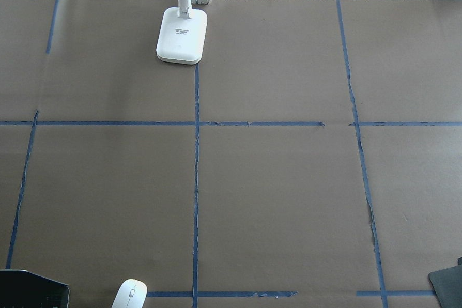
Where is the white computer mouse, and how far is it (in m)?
(130, 297), 0.732 m
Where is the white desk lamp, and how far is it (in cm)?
(181, 40), 96.3 cm
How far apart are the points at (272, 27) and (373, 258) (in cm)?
65.3
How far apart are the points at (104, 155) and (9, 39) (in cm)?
45.0
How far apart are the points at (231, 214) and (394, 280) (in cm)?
37.0
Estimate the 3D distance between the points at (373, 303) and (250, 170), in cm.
38.4
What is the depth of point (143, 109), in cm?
90.9
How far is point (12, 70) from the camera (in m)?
0.946
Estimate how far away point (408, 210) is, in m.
0.822
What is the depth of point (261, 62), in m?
0.966
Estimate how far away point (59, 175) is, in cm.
85.0
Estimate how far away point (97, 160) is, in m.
0.862
